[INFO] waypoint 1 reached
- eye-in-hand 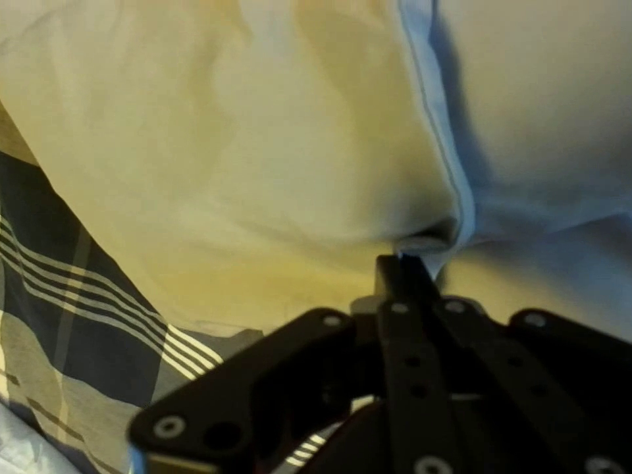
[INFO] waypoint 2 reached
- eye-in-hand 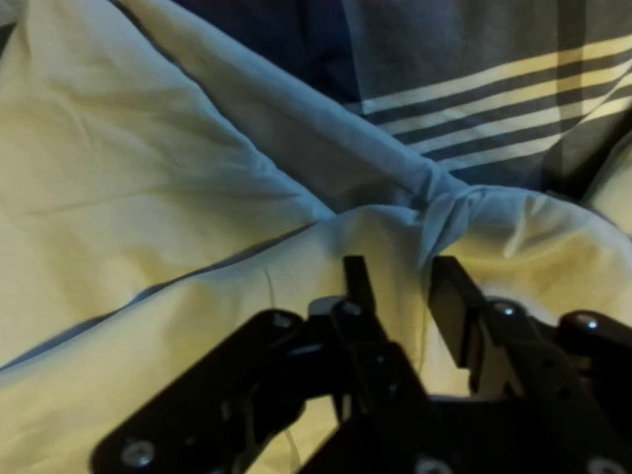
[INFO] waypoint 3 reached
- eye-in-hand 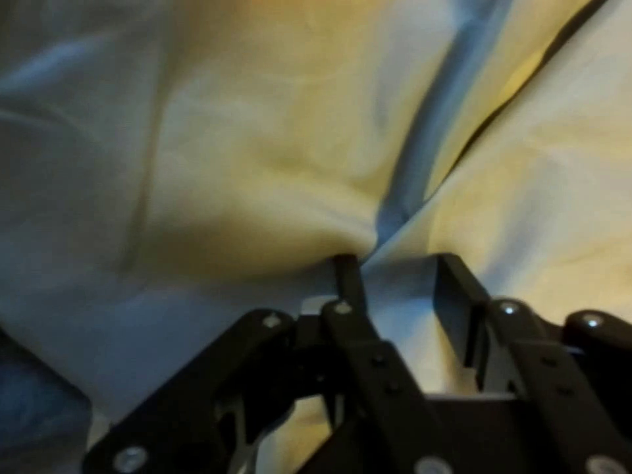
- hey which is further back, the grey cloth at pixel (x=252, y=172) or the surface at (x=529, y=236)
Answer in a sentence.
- The surface at (x=529, y=236) is further.
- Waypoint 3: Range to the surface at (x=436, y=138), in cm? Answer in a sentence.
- It's 14.9cm away.
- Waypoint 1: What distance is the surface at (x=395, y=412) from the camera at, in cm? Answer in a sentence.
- It's about 8.2cm away.
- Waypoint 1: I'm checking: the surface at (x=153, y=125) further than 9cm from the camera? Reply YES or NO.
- YES
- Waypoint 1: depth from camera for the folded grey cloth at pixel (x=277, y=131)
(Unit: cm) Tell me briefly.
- Somewhere near 18.3cm.
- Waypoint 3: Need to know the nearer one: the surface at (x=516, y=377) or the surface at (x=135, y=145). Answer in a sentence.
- The surface at (x=516, y=377) is nearer.
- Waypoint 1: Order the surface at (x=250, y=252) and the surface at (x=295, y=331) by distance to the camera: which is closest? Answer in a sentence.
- The closer one is the surface at (x=295, y=331).
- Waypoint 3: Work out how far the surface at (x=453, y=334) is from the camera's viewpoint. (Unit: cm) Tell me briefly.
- Approximately 15.2cm.
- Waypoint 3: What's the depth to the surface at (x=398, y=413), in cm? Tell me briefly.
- Somewhere near 8.1cm.
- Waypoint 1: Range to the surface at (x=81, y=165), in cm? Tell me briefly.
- Roughly 23.4cm.
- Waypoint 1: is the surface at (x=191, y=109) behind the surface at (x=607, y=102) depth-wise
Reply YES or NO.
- YES
